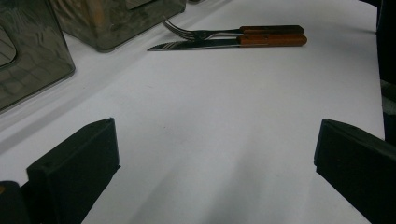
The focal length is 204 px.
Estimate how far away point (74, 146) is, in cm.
6.2
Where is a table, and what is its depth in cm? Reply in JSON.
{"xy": [210, 93], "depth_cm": 18.9}
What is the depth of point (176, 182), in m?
0.131
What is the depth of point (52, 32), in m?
0.146
